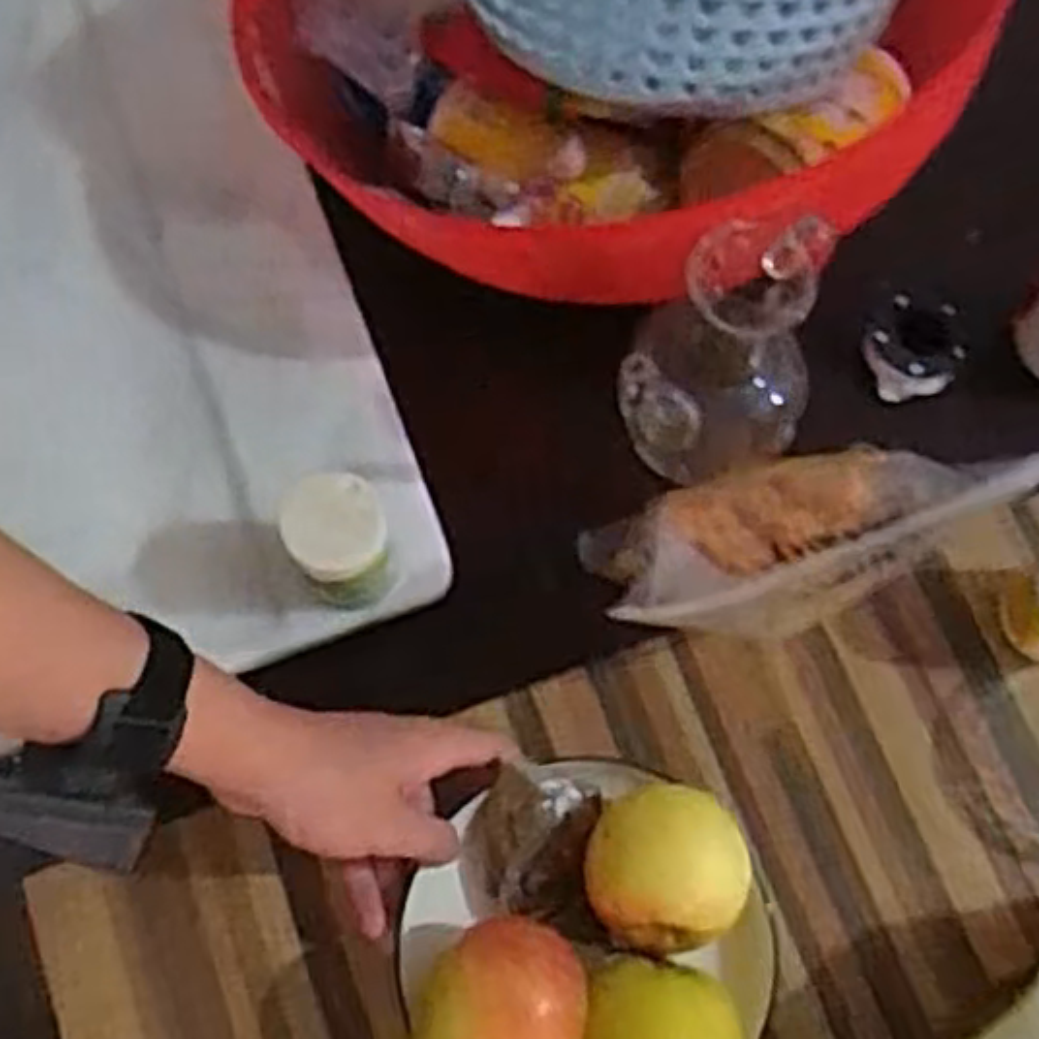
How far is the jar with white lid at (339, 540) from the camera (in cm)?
62.5
